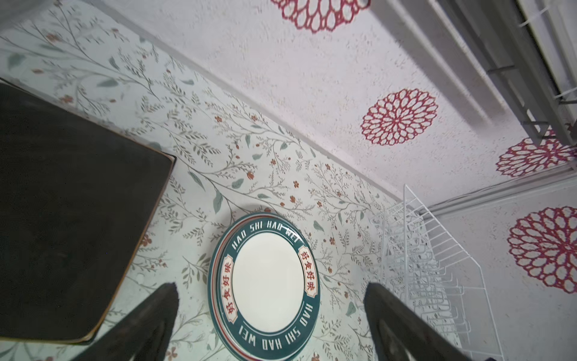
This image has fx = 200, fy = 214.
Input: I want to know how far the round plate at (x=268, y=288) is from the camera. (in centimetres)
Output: 33.0 cm
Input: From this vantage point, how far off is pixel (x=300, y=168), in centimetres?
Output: 49.1 cm
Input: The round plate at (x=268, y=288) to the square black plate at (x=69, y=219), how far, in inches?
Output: 10.7 in
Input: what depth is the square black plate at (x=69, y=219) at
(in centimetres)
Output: 21.1 cm
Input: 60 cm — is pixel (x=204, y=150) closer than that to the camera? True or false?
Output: True
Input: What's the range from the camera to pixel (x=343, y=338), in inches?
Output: 14.4 in
